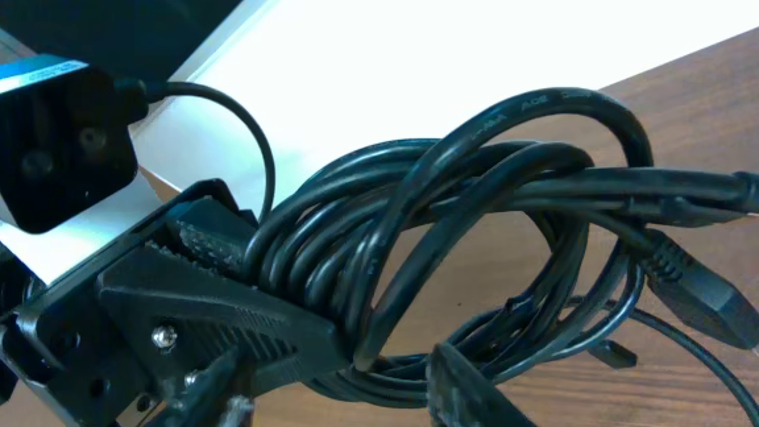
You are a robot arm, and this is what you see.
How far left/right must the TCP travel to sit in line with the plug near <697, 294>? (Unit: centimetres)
right 9.7 centimetres
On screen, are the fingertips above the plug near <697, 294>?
no
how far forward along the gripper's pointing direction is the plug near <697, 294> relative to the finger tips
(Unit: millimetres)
25 millimetres
